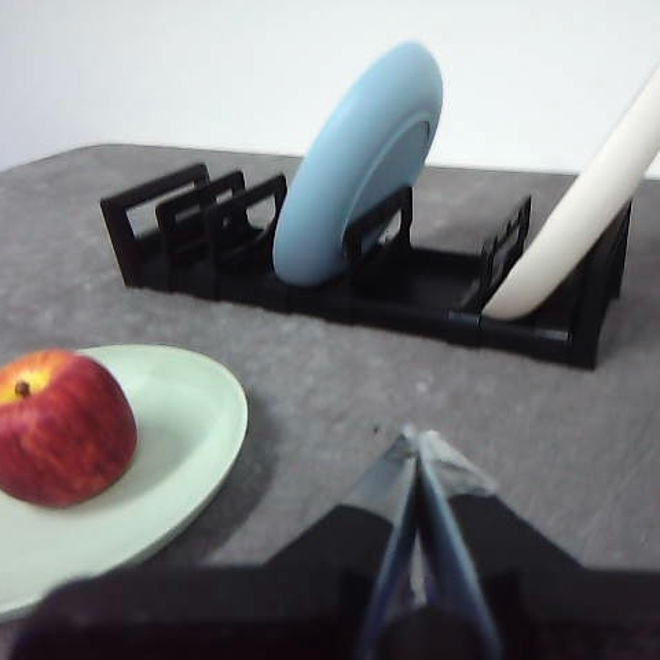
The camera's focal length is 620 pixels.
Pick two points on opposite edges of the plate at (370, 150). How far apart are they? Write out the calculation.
Real size ~ 17.8 cm
Edges: (284, 281), (432, 58)
Size in the image = sqrt((432 - 284)**2 + (281 - 58)**2) = 268 px
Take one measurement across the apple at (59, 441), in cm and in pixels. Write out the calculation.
Real size ~ 7.7 cm
Edges: (8, 365), (94, 494)
Size in the image = sqrt((94 - 8)**2 + (494 - 365)**2) = 155 px
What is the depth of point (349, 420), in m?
0.369
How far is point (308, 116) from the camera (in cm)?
85.4
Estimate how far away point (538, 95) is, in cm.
73.3
